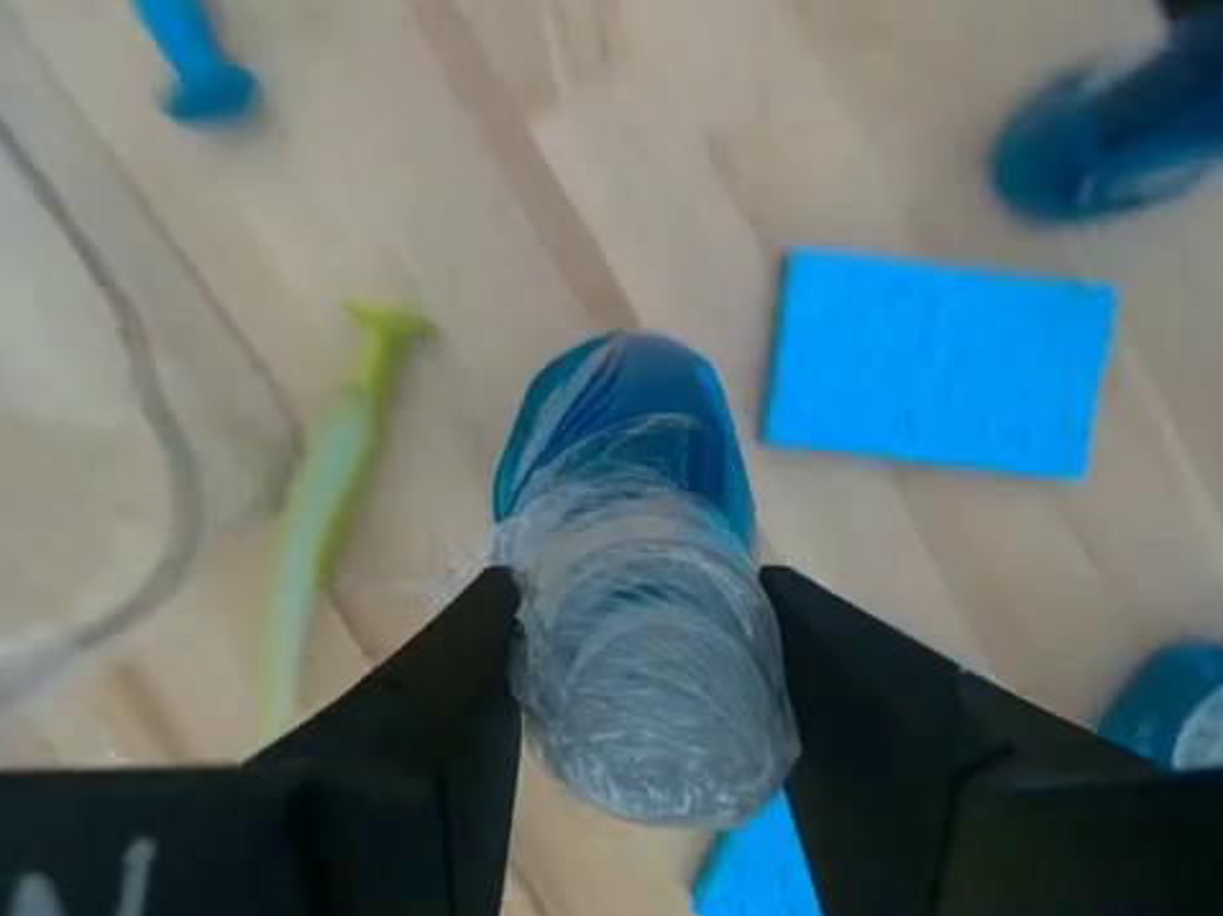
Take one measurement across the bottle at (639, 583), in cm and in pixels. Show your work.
True span ≈ 2.9 cm
Edge pixels: (523, 603), (755, 565)
Span in the image = √((755 − 523)² + (603 − 565)²) = 235 px
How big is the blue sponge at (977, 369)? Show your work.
True span ≈ 10.4 cm
Edge pixels: (775, 344), (1097, 385)
Span in the image = √((1097 − 775)² + (385 − 344)²) = 325 px
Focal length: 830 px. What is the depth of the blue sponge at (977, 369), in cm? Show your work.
Distance = focal length × true span ÷ span in the image = 830 × 10.4 ÷ 325 = 26.6 cm
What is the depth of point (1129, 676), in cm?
28.8
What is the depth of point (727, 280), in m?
0.27
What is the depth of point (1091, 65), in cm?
26.8
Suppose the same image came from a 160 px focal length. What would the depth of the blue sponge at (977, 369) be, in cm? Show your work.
Distance = focal length × true span ÷ span in the image = 160 × 10.4 ÷ 325 = 5.1 cm
